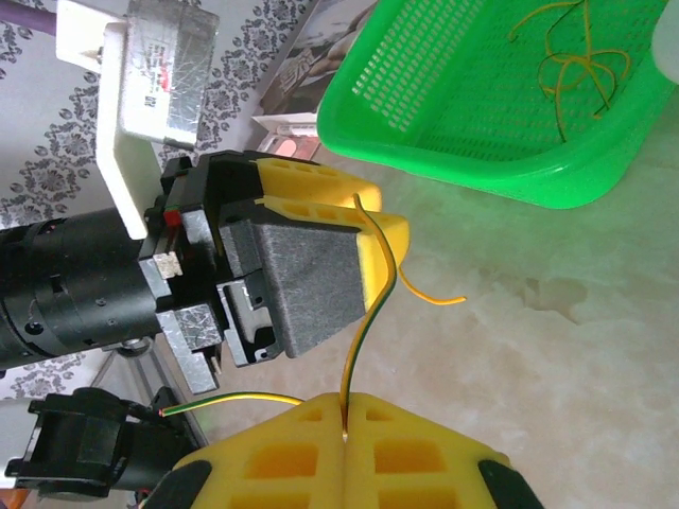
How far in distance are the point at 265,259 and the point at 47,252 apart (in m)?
0.084

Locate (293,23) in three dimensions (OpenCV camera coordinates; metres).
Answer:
(-0.078, -0.396, 0.697)

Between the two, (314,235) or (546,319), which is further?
(546,319)

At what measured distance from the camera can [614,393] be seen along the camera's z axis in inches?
8.85

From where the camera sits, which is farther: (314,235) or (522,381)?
(522,381)

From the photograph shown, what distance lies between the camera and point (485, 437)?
10.17 inches

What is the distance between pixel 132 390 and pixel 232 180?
517mm

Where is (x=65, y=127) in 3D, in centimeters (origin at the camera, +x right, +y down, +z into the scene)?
(-37.4, -17.9, 56.3)

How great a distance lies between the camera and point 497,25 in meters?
0.403

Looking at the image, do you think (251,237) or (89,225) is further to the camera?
(89,225)

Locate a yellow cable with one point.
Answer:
(390, 276)

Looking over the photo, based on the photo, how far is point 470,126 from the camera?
1.229 ft

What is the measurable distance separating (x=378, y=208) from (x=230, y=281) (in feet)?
0.321

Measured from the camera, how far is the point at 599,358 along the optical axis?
23.6cm

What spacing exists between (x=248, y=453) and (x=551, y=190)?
0.227 meters

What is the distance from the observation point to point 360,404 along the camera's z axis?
83mm

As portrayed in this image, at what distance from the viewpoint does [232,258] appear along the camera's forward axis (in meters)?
0.139

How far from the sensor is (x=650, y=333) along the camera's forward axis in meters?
0.226
